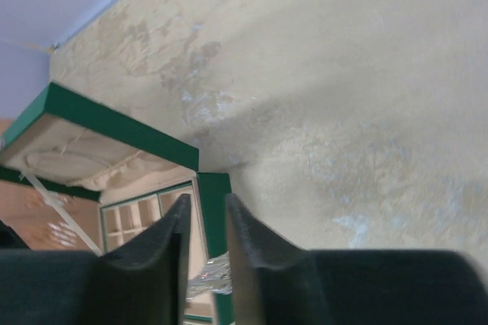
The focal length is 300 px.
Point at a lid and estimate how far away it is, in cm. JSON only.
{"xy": [88, 149], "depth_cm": 34.1}
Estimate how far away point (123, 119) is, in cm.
27.9
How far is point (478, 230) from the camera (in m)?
0.223
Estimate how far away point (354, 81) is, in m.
0.287
